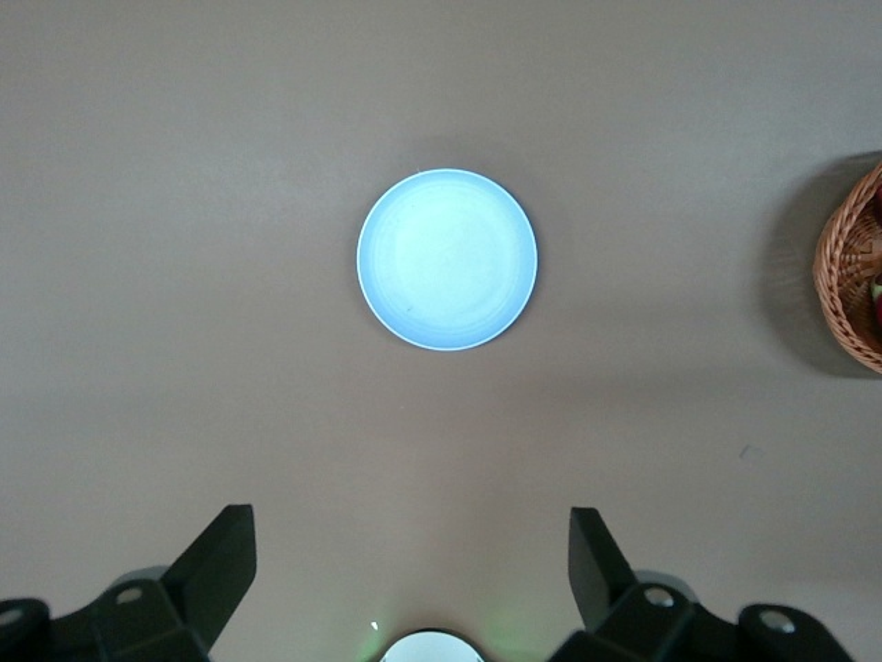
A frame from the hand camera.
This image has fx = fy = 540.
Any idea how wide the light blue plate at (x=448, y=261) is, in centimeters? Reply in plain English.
Edge to edge, the light blue plate at (x=448, y=261) spans 20cm.
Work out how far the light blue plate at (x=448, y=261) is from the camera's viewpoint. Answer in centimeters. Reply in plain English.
The light blue plate at (x=448, y=261) lies at roughly 60cm from the camera.
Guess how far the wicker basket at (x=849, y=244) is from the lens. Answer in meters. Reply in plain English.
The camera is separated from the wicker basket at (x=849, y=244) by 0.56m.
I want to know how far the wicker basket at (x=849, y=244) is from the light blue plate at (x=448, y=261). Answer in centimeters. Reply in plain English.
The distance from the wicker basket at (x=849, y=244) to the light blue plate at (x=448, y=261) is 43cm.
